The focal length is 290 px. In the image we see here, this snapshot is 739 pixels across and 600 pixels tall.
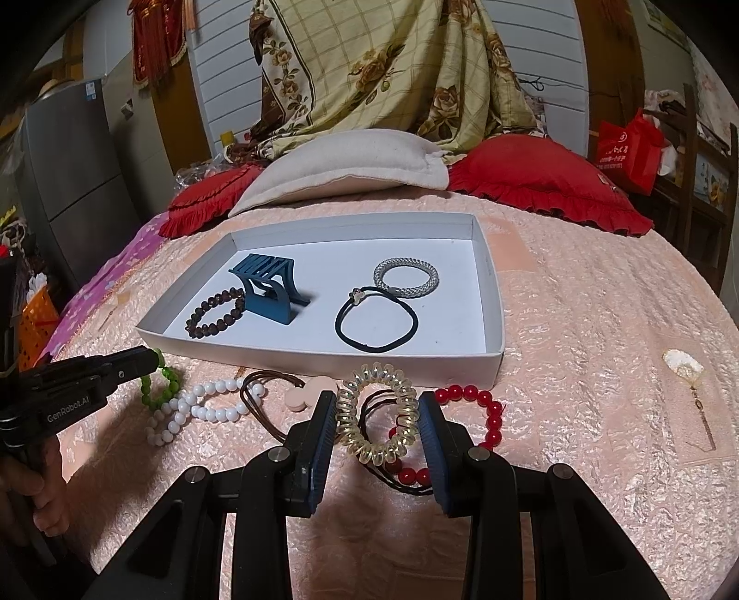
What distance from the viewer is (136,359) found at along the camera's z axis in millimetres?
156

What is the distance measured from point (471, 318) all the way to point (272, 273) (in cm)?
15.9

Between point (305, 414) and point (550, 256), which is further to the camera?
point (550, 256)

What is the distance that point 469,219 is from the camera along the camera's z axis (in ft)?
0.951

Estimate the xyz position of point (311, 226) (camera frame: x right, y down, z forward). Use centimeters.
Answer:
(-7.7, -12.9, 33.8)

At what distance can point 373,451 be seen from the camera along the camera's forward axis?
0.116 metres

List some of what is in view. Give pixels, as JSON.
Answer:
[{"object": "clear spiral hair tie", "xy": [376, 416]}, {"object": "red bead bracelet", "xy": [480, 416]}]

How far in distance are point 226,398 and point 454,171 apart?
1.762 ft

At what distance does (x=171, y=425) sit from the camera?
6.58 inches

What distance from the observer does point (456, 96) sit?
27.00 inches

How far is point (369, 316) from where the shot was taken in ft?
0.749

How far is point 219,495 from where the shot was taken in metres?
0.064

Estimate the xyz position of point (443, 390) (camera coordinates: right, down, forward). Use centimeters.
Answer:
(4.3, 3.8, 16.6)

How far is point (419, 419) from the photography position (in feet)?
0.370

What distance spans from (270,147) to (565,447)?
1.131m

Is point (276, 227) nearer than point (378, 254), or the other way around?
point (378, 254)

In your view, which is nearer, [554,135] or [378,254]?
[378,254]

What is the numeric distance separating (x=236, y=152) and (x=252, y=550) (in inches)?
48.08
